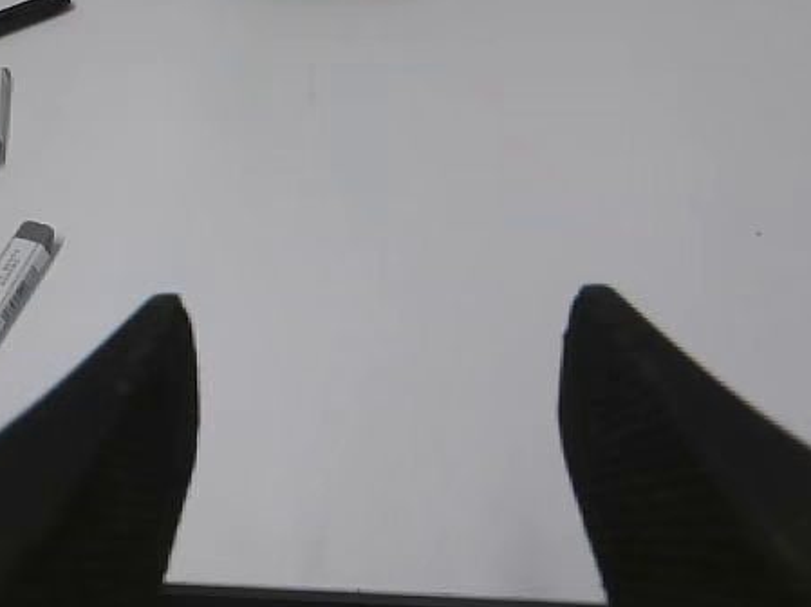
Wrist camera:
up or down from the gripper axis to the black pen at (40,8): down
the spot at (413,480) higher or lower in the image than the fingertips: lower
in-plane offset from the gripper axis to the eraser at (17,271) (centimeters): left: 15.4; down: 12.4
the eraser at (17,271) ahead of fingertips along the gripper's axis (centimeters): 23.7
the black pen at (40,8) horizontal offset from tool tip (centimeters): left: 18.2
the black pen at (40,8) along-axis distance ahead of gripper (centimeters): 39.0
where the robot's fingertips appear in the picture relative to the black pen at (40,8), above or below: below
